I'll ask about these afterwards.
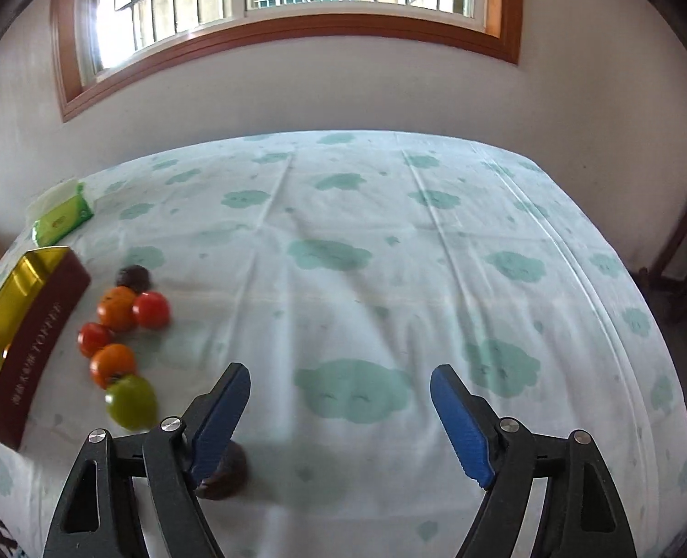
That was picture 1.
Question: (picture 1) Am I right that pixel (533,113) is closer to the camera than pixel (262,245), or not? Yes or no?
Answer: No.

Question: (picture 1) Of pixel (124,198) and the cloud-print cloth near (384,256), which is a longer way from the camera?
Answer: Pixel (124,198).

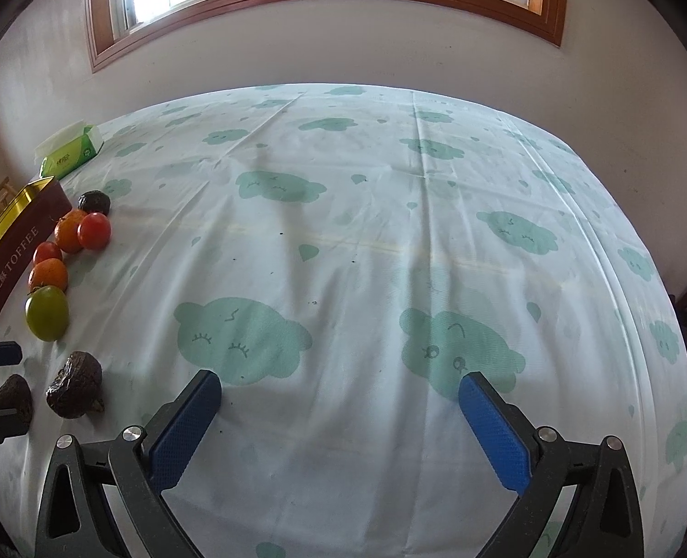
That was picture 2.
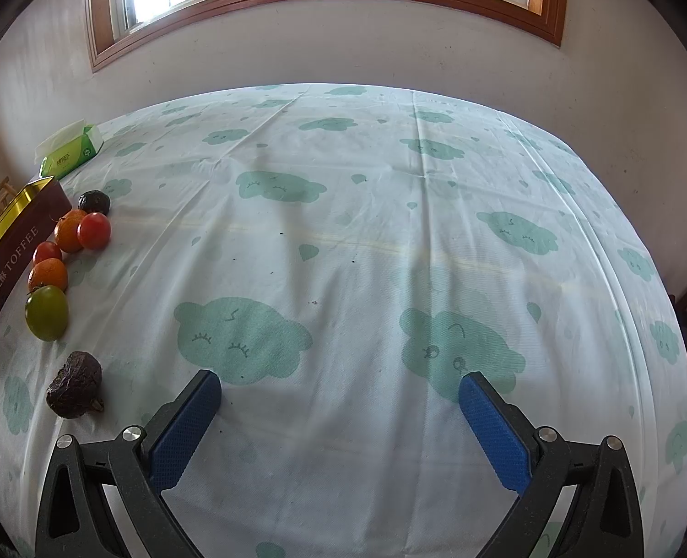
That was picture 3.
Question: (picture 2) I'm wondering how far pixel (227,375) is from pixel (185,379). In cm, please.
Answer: 2.2 centimetres.

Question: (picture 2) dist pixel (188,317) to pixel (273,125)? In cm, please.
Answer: 26.0 centimetres.

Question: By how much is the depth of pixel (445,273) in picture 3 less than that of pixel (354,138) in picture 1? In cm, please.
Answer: 32.1 centimetres.

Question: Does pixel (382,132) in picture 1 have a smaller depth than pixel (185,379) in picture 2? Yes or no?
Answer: No.

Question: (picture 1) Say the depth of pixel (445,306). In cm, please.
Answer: 20.9 centimetres.

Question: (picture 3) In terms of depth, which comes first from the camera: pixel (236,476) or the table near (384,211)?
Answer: Pixel (236,476).

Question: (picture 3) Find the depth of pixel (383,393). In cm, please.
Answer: 11.0 centimetres.

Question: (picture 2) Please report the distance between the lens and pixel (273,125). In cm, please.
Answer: 29.2 centimetres.

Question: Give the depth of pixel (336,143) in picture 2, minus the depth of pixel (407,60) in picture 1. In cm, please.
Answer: -29.7 centimetres.

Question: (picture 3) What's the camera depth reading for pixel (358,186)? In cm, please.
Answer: 20.2 centimetres.

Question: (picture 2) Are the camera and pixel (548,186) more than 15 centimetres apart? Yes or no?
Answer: Yes.

